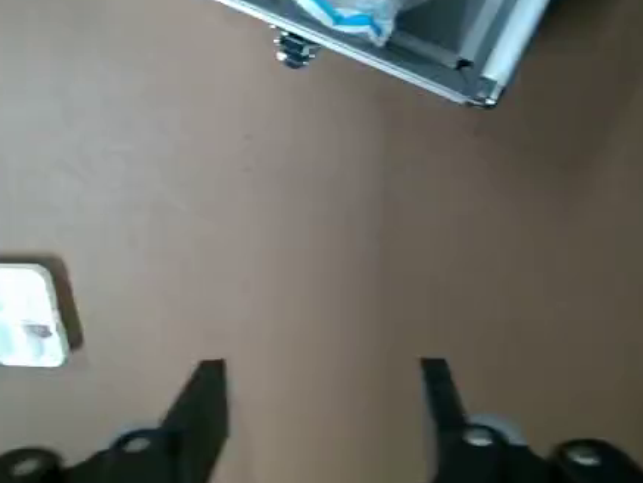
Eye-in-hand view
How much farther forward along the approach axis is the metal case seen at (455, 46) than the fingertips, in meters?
Approximately 0.30 m.

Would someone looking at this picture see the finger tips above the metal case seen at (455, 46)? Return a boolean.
False.

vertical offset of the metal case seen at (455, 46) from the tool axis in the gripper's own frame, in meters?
Up 0.12 m.

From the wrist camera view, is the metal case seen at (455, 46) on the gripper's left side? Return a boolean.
False

